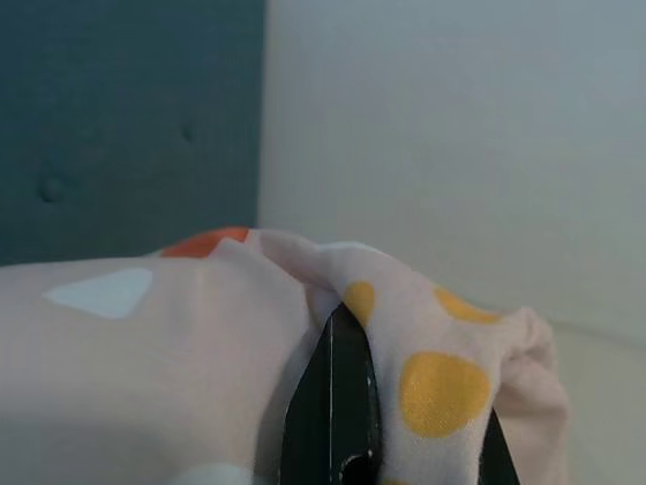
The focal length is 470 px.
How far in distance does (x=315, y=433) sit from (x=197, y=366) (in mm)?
31

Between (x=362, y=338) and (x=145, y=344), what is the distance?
0.042 meters

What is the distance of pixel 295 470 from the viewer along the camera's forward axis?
0.063 metres

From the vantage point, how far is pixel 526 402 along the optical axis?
98 mm

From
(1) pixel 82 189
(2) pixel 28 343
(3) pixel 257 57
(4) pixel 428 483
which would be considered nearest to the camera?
(4) pixel 428 483

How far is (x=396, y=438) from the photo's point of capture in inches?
2.61

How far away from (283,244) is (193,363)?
44 mm

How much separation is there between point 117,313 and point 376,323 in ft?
0.179

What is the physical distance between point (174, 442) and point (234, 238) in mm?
68

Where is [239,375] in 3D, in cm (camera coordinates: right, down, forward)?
(-1.6, 2.6, 9.0)

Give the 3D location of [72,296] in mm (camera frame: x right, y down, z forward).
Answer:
(-54, 12, 100)

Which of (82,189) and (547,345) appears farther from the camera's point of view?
(82,189)

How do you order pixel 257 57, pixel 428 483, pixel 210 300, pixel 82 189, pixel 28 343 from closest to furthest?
pixel 428 483, pixel 28 343, pixel 210 300, pixel 82 189, pixel 257 57

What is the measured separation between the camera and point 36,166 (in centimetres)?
36.9

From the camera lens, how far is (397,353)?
0.076m

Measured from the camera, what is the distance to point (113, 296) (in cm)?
10.3

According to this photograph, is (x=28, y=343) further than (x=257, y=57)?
No

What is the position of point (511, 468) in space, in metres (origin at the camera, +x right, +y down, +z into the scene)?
(0.026, 0.031, 0.062)

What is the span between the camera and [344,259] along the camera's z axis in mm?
108

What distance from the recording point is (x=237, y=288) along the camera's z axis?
0.370 ft

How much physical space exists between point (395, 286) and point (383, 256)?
0.015m

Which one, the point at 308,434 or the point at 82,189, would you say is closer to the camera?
the point at 308,434

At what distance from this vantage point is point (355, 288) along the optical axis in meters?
0.096
